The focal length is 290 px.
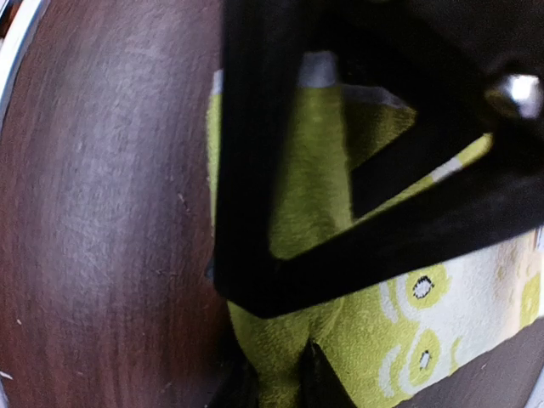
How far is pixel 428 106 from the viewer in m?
0.064

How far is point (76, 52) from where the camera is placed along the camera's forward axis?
2.70 inches

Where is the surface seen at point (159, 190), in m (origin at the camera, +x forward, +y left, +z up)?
(0.081, 0.035, 0.003)

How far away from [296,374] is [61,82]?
118mm

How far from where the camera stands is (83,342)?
0.249 feet

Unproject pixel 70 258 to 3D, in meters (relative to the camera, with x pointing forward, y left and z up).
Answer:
(0.074, 0.065, -0.018)

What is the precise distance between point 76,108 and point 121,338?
7.6 centimetres

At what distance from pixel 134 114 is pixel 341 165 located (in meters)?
0.062

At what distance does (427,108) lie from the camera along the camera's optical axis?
0.210 ft

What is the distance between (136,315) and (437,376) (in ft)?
0.452

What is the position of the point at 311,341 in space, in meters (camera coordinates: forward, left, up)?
(0.084, -0.011, -0.044)

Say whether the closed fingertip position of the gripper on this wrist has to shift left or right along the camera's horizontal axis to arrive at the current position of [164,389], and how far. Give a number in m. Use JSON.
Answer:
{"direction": "left", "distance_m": 0.043}

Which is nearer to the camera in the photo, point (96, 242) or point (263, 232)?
point (263, 232)

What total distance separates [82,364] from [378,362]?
111mm

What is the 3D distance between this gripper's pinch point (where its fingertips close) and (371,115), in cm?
9.0

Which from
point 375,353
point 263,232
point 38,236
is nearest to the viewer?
point 263,232

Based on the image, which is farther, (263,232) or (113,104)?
(113,104)

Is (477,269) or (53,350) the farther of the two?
(477,269)

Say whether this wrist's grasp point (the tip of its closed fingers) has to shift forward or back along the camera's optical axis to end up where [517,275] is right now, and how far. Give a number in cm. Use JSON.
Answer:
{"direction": "forward", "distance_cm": 2.8}

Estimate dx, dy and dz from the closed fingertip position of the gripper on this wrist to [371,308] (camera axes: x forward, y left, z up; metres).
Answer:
(0.000, -0.032, 0.018)

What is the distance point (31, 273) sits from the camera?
0.229 ft

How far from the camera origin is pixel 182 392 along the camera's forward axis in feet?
0.285

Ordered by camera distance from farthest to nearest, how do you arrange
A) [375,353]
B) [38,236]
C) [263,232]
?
[375,353]
[38,236]
[263,232]

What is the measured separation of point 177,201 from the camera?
0.082 metres

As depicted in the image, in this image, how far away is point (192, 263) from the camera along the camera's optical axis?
0.085 metres

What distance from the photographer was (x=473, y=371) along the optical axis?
0.138m

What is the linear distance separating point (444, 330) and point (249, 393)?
0.095 meters
